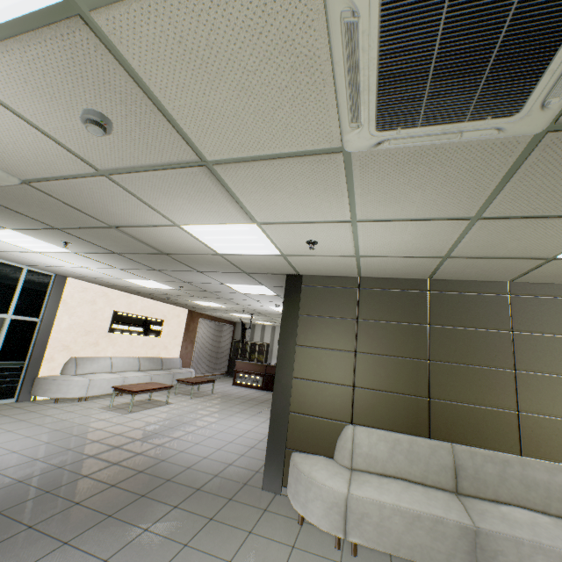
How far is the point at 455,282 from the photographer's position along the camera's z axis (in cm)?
411

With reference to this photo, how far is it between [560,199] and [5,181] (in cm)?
459

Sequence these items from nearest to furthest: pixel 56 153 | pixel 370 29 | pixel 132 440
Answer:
pixel 370 29
pixel 56 153
pixel 132 440

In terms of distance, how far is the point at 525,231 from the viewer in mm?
2494

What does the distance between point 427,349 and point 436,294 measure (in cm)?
81

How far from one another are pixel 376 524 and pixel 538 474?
1.99 meters

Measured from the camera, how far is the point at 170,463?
4625 mm

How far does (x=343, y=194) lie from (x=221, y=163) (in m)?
0.97

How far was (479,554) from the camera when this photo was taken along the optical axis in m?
2.67

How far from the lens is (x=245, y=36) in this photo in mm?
1180

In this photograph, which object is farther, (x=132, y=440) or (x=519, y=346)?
(x=132, y=440)

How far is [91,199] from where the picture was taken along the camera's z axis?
114 inches

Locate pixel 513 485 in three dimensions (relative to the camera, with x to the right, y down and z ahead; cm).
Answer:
(264, 232, 319)

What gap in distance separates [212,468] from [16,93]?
16.8ft

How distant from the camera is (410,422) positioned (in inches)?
151

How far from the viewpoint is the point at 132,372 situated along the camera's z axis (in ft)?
31.2

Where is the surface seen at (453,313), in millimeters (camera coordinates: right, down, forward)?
(2466, 471, 4016)

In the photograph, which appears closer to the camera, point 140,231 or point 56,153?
point 56,153

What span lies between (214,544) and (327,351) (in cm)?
261

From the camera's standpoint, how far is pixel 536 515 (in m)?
2.95

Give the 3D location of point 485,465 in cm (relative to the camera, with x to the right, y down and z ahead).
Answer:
(244, 220, 335)

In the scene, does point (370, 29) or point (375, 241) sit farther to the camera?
point (375, 241)

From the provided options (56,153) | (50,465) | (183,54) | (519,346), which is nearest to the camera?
(183,54)
